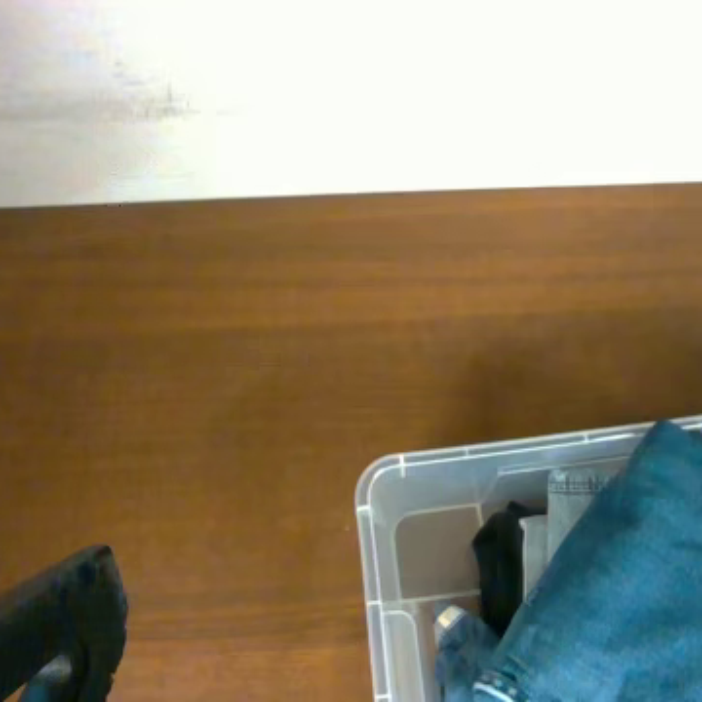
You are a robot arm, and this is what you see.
The forward offset of the light blue garment at 619,634 from the gripper's fingertips along the gripper's axis is nineteen centimetres.
With respect to the fingers, the light blue garment at 619,634 is located on the right.
